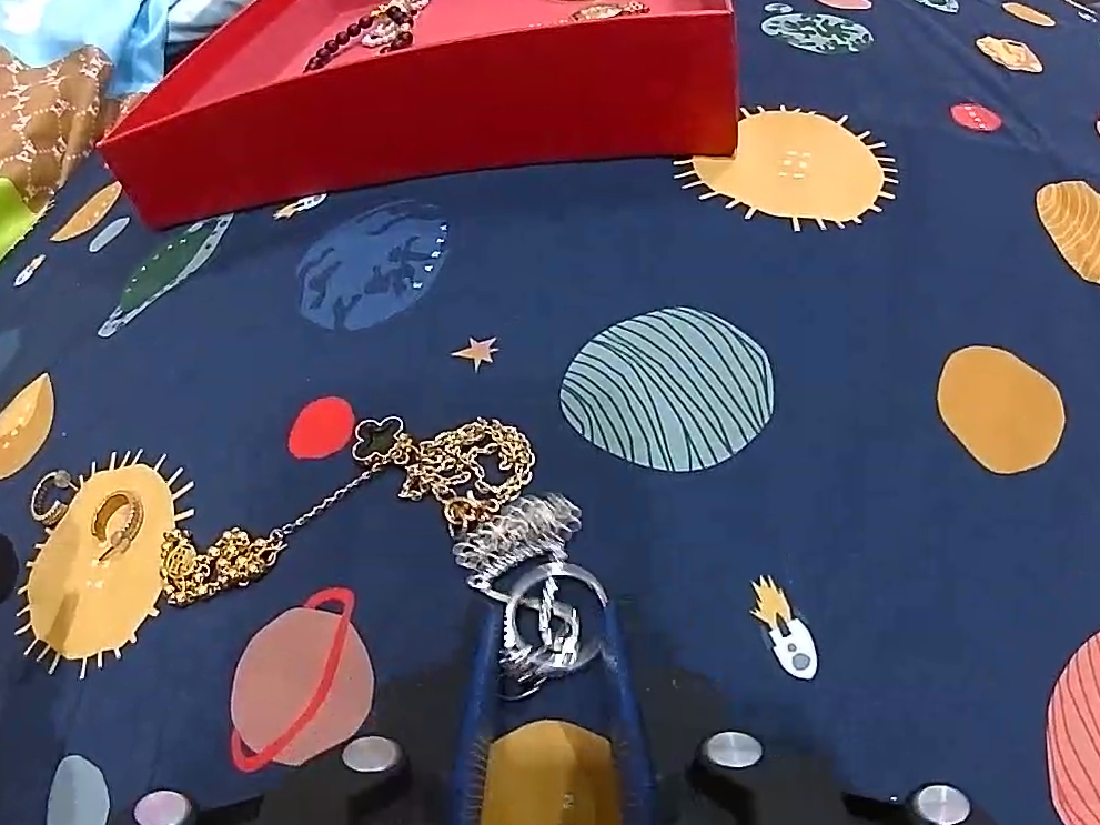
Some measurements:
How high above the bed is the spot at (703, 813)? 42mm.
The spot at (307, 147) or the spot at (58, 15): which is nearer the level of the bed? The spot at (307, 147).
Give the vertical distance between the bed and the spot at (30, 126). 40mm.
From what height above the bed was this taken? 125mm.
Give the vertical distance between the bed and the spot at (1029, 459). 0mm.
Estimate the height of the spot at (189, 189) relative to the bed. 17mm.
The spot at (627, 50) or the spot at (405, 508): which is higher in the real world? The spot at (627, 50).
